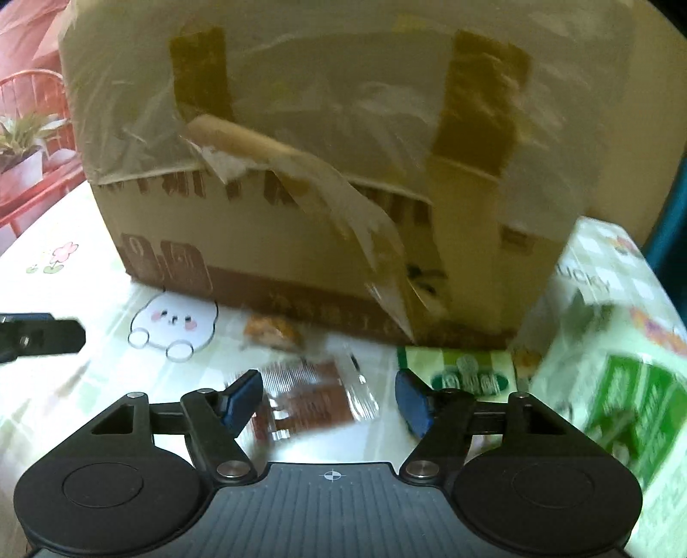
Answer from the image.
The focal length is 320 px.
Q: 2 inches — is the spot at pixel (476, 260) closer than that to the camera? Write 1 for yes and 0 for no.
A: 0
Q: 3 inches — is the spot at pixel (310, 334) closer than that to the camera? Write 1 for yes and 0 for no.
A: 0
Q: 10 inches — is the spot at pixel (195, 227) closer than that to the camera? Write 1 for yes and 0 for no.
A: 1
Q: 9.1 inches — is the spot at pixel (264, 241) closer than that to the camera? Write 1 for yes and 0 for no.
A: 1
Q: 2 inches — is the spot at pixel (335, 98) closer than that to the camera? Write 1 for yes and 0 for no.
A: 0
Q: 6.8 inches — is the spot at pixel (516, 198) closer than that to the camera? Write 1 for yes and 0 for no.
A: 1
